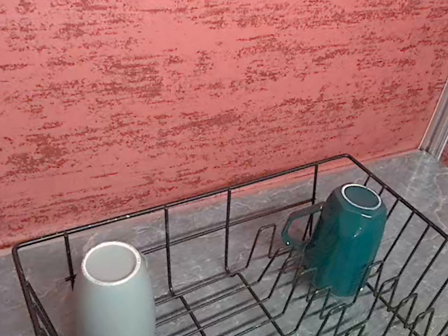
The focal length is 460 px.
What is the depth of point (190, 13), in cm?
55.3
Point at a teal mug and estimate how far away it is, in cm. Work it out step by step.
Position in the image: (342, 246)
Edges: (305, 267), (386, 210)
Size in the image = sqrt((386 - 305)**2 + (267 - 210)**2) = 99 px
Real size ~ 12.0 cm
Distance = focal length * real size / size in the image = 460 * 12.0 / 99 = 55.8 cm
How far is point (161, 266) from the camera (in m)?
0.598
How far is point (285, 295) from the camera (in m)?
0.590
